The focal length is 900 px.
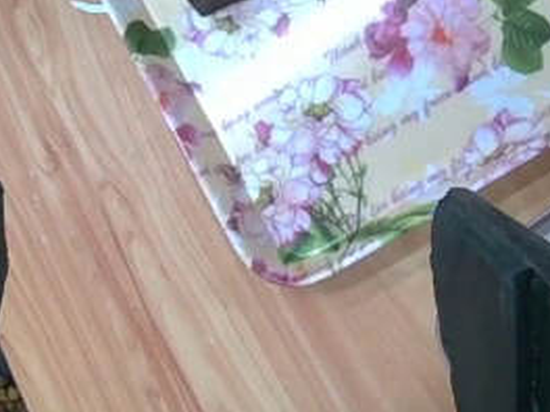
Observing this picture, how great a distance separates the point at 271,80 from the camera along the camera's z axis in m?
0.34

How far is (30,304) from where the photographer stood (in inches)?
14.77

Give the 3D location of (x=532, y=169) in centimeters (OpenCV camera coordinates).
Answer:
(8.9, -1.3, 31.2)

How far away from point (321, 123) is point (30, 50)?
136mm

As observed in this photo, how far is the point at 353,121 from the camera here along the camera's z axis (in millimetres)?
331

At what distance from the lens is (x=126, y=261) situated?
362 millimetres

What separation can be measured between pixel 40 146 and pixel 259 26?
0.11 m

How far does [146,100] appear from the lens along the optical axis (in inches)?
14.22

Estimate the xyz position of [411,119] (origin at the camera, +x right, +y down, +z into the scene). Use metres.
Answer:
(0.049, -0.032, 0.324)

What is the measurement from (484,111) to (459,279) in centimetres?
19.9

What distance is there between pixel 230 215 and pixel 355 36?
81 mm

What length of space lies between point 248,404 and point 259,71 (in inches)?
4.93

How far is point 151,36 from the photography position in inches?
13.87

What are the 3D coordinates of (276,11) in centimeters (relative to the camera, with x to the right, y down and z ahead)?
(0.0, -7.6, 34.0)

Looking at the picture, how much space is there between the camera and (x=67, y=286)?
37.0cm

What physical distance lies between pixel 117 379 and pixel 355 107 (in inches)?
5.62

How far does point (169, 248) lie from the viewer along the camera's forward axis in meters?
0.36

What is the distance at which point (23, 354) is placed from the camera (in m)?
0.38
